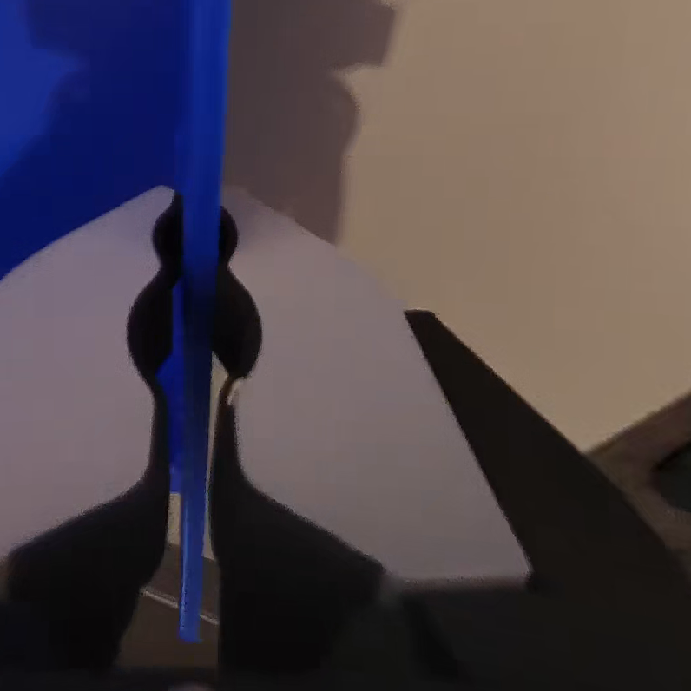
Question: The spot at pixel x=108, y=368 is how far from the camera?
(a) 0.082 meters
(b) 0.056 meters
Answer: a

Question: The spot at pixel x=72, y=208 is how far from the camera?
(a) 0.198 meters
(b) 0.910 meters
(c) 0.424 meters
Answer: a

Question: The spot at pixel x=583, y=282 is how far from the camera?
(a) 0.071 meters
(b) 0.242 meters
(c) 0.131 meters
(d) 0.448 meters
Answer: b

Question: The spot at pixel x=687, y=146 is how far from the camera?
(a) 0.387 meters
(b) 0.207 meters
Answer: b

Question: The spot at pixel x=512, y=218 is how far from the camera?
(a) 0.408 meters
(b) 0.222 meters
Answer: b

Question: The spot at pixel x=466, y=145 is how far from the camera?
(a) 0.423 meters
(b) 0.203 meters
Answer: b

